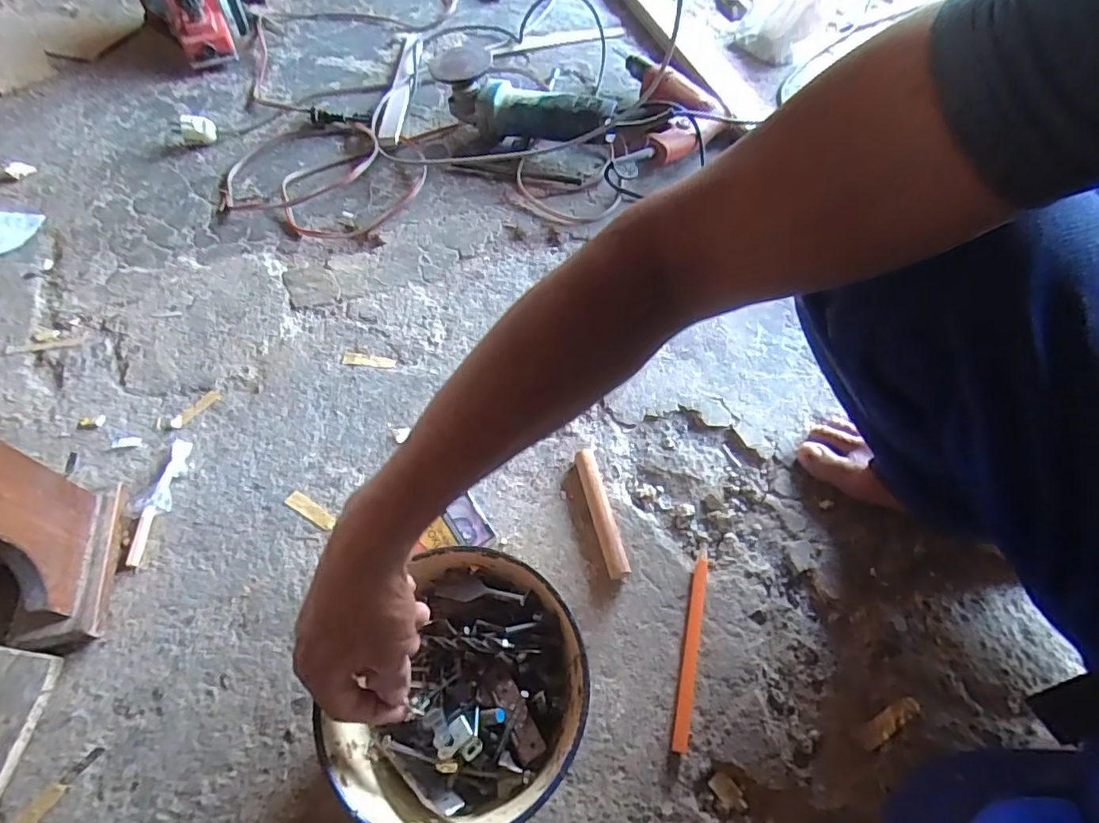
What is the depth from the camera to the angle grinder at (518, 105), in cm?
82.8
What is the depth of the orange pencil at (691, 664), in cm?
47.7
